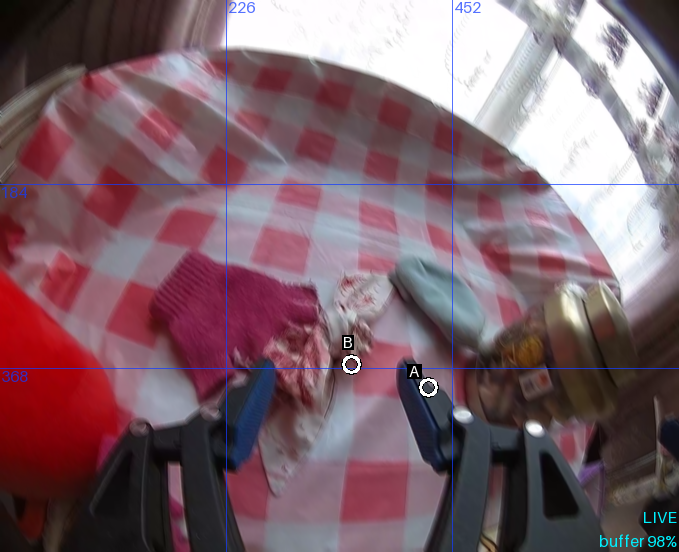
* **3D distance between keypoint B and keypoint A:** 129 millimeters
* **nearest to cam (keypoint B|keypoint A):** keypoint A
